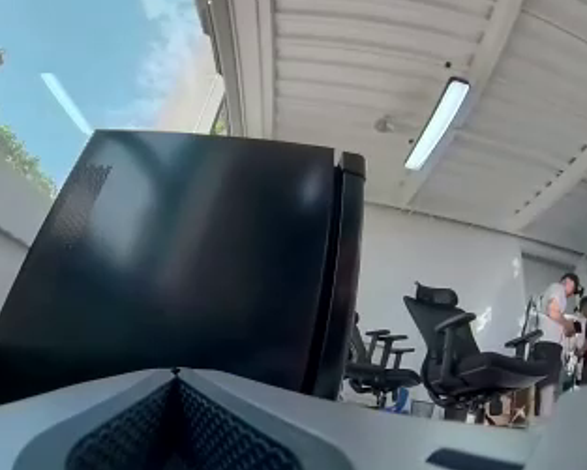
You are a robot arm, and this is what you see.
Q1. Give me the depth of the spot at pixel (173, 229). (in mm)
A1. 284 mm.

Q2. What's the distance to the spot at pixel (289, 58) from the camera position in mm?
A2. 2664 mm.

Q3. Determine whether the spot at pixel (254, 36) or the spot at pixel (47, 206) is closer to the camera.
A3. The spot at pixel (47, 206).

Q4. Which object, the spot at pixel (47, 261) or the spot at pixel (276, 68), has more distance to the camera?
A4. The spot at pixel (276, 68).

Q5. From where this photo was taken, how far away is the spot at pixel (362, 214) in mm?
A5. 326 mm.

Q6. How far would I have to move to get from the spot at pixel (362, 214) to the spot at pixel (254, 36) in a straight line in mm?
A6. 2476 mm.

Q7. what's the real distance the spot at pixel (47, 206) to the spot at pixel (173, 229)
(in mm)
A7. 320 mm.

